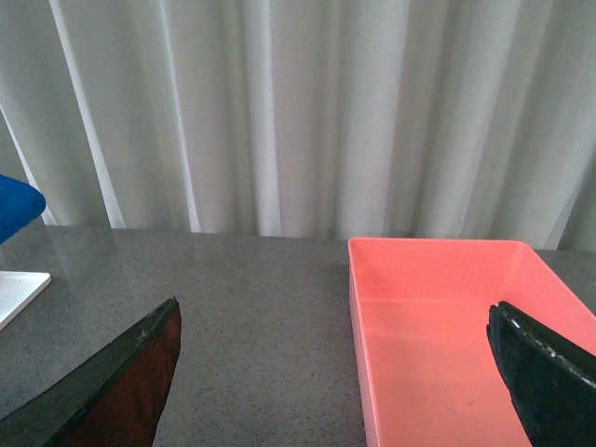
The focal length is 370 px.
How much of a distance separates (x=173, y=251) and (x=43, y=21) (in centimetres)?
42.8

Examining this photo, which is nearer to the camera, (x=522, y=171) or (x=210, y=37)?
(x=210, y=37)

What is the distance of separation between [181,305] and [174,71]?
359 mm

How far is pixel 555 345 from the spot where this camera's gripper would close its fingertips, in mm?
52

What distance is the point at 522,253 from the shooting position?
50.1cm

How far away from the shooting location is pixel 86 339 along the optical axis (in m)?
0.490

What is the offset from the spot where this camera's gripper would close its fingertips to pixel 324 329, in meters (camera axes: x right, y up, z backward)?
(0.028, -0.115, -0.402)

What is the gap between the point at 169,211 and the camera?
77.0 centimetres

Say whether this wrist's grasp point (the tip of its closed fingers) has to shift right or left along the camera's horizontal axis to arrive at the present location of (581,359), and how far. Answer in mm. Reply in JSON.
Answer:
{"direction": "right", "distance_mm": 49}

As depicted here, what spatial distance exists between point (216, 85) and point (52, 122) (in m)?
0.325

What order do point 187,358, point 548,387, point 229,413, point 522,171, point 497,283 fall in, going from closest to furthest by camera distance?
point 548,387
point 229,413
point 187,358
point 497,283
point 522,171

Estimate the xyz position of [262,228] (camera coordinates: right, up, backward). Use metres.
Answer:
(-0.072, -0.001, -0.735)

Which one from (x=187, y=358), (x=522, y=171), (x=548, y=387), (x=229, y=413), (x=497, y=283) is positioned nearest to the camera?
(x=548, y=387)

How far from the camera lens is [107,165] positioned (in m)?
0.668

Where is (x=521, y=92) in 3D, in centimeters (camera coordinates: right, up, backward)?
(35.3, 21.5, -58.2)

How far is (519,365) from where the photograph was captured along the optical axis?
0.087 m

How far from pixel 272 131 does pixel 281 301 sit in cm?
27.3

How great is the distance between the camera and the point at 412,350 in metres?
0.466

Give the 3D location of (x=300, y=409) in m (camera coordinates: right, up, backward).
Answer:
(0.002, -0.196, -0.399)

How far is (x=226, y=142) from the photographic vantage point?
26.44 inches

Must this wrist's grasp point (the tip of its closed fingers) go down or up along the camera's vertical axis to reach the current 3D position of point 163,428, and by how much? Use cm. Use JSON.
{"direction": "down", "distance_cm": 18.6}

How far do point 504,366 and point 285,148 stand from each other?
56.5 centimetres

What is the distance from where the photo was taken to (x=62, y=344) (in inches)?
19.00

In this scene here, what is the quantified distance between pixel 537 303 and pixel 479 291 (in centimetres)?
8.7

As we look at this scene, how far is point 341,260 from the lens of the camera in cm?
65.5

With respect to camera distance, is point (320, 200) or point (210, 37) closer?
point (210, 37)

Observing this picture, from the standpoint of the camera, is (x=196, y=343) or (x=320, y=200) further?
(x=320, y=200)
